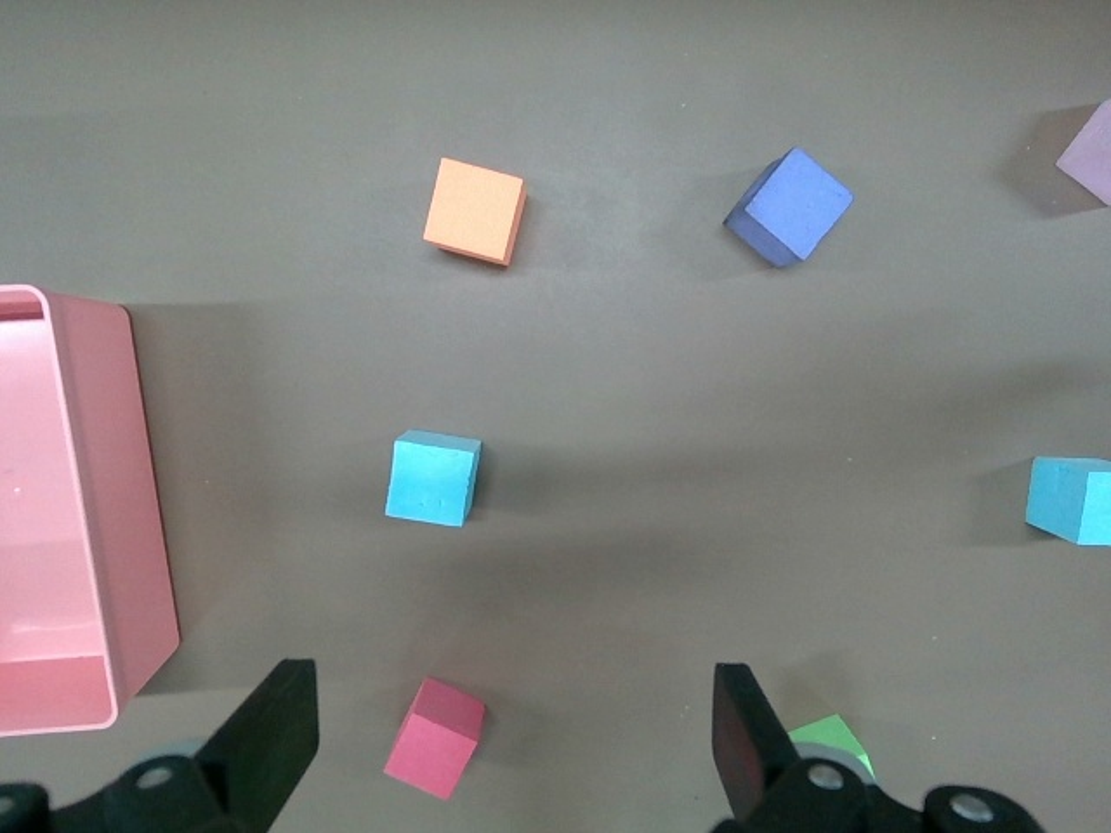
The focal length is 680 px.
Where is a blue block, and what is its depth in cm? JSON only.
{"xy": [431, 479], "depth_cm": 51.4}
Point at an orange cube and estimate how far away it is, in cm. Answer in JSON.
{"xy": [476, 209], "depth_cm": 48.4}
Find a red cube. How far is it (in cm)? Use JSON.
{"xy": [434, 734], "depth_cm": 54.6}
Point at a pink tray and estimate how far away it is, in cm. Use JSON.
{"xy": [150, 590], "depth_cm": 54.6}
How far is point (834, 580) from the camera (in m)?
0.59
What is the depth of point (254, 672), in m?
0.60
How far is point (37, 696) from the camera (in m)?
0.53
